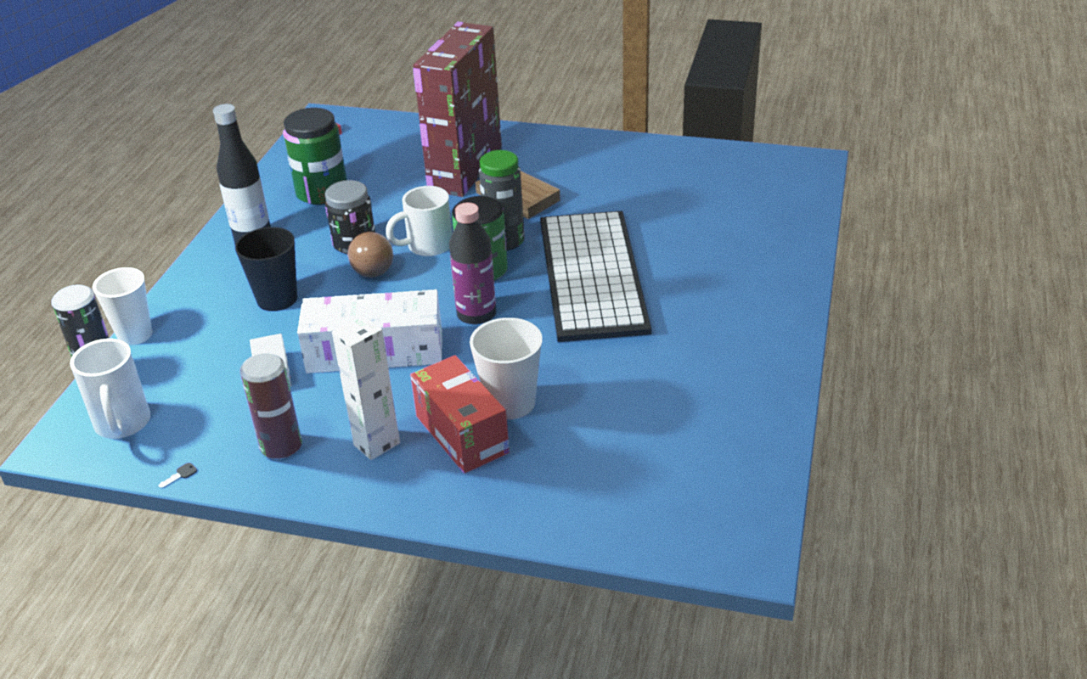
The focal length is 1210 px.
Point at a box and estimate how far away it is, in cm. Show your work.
Position in the image: (460, 413)
Opposite edges: (424, 368), (498, 457)
Span in pixels = sqrt((498 - 424)^2 + (457 - 368)^2) = 116 px
True span: about 14.5 cm
Depth = focal length * true span / span in pixels = 1210 * 14.5 / 116 = 151.2 cm
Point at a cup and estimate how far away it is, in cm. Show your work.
Position in the image: (272, 272)
Opposite edges: (264, 228), (267, 311)
Span in pixels = sqrt((267 - 264)^2 + (311 - 228)^2) = 83 px
True span: about 12.0 cm
Depth = focal length * true span / span in pixels = 1210 * 12.0 / 83 = 174.9 cm
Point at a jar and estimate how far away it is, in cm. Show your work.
Position in the image: (348, 213)
Opposite edges: (344, 180), (354, 237)
Span in pixels = sqrt((354 - 344)^2 + (237 - 180)^2) = 58 px
True span: about 8.7 cm
Depth = focal length * true span / span in pixels = 1210 * 8.7 / 58 = 181.5 cm
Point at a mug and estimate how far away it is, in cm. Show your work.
Position in the image: (110, 390)
Opposite edges: (95, 341), (126, 435)
Span in pixels = sqrt((126 - 95)^2 + (435 - 341)^2) = 99 px
True span: about 12.6 cm
Depth = focal length * true span / span in pixels = 1210 * 12.6 / 99 = 154.0 cm
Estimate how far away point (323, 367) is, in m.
1.62
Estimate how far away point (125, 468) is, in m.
1.50
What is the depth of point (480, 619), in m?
2.23
